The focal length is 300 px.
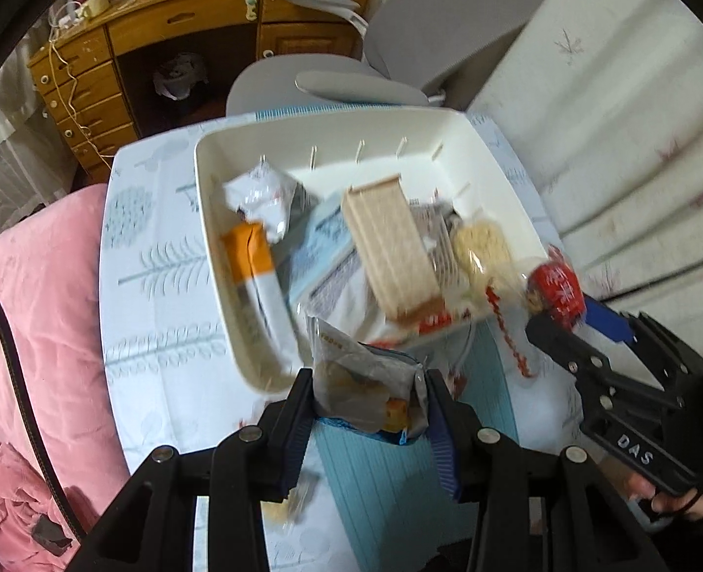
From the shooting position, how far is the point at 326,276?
0.263 meters

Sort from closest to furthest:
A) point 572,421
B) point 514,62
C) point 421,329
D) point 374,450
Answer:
point 421,329 < point 374,450 < point 572,421 < point 514,62

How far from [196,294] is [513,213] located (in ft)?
1.169

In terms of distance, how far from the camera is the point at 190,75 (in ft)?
3.174

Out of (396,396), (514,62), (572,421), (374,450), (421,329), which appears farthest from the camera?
(514,62)

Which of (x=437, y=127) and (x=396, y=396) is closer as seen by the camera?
(x=396, y=396)

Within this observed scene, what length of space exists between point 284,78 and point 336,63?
0.593 ft

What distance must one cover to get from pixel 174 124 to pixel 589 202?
1525 mm

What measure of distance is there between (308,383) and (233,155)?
0.272 m

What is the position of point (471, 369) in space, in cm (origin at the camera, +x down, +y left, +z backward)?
(9.4, -13.6, -31.7)

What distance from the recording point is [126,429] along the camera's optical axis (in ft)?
0.722

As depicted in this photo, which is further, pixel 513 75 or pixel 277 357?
pixel 513 75

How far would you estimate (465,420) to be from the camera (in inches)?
3.18

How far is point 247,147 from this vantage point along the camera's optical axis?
0.927ft

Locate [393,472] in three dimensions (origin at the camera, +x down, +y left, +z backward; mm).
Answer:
(189, -41, -264)

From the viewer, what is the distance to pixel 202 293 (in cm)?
28.4

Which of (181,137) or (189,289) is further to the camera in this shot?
(181,137)

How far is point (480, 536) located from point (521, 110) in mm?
613

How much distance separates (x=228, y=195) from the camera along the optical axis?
0.843 ft

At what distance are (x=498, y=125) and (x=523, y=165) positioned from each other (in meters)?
0.098

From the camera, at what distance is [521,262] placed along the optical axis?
0.311m

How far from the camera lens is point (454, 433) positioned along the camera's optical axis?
0.075 m

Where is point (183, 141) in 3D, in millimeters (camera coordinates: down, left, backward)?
(-201, 232, -336)
